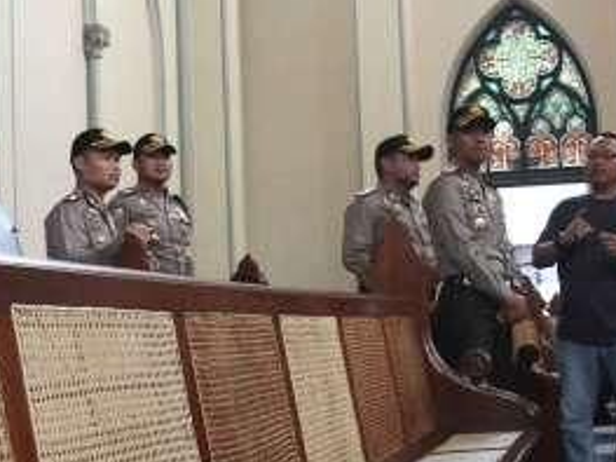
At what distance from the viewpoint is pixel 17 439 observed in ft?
4.59

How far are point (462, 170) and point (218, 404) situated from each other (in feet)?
10.6

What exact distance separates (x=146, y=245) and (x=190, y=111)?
17.7 ft

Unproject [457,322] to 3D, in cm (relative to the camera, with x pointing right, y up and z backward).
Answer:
(60, -37, -490)

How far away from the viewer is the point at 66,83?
8.25 m

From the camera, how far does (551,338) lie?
6.66 meters

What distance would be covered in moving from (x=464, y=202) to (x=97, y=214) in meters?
1.72

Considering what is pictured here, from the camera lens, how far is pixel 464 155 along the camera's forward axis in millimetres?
5057

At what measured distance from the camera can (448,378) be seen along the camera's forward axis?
4346 millimetres

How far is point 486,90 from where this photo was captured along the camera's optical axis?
1116cm

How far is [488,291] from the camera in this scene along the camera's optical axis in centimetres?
485

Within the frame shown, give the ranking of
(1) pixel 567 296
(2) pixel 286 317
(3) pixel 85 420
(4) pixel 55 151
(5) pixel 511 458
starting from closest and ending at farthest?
(3) pixel 85 420 < (2) pixel 286 317 < (5) pixel 511 458 < (1) pixel 567 296 < (4) pixel 55 151

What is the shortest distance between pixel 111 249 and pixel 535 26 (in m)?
6.66

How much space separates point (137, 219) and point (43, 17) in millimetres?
2483

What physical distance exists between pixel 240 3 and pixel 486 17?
220 centimetres

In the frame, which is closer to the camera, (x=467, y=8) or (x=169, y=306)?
(x=169, y=306)

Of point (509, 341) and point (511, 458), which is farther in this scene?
point (509, 341)

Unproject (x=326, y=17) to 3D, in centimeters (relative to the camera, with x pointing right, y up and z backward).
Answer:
(17, 187, -1091)

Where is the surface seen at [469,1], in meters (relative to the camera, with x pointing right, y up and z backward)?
(1.44, 2.04, -10.95)

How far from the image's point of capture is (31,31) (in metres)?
7.75

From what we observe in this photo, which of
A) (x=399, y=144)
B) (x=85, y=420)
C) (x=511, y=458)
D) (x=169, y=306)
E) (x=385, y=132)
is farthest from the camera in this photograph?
(x=385, y=132)

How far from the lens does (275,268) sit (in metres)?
10.8

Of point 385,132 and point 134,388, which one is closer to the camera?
point 134,388
